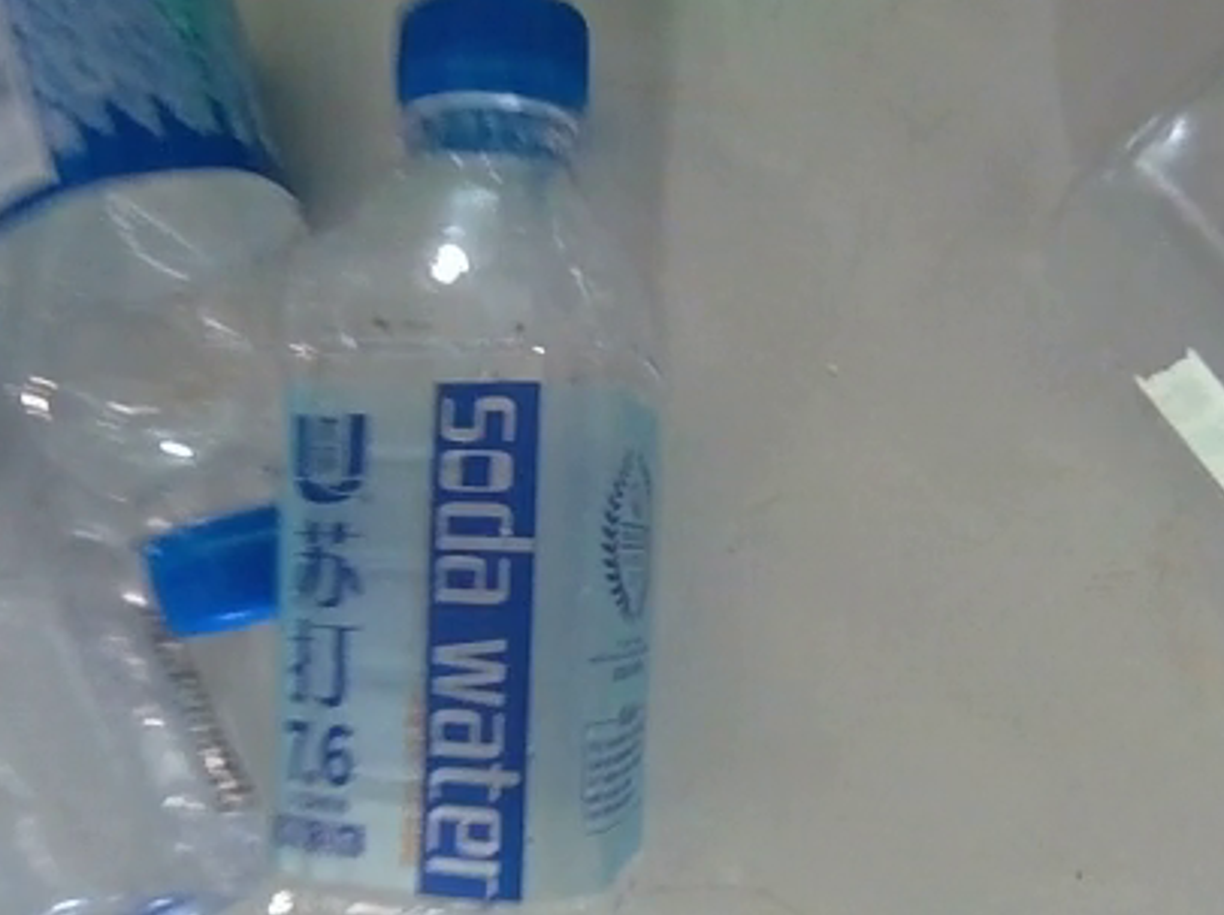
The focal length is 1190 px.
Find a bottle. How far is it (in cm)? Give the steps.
Pixel: (476, 382)
Endpoints: (283, 500), (655, 509)
Span in the image = √((655 - 283)² + (509 - 500)²) = 372 px
Real span ≈ 5.7 cm
Depth = focal length × real span / span in the image = 1190 × 5.7 / 372 = 18.2 cm
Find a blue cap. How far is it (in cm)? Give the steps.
Pixel: (469, 34)
Endpoints: (400, 40), (588, 50)
Span in the image = √((588 - 400)² + (50 - 40)²) = 188 px
Real span ≈ 3.0 cm
Depth = focal length × real span / span in the image = 1190 × 3.0 / 188 = 19.0 cm
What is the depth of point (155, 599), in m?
0.208
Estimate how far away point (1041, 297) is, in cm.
20.3
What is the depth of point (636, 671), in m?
0.174
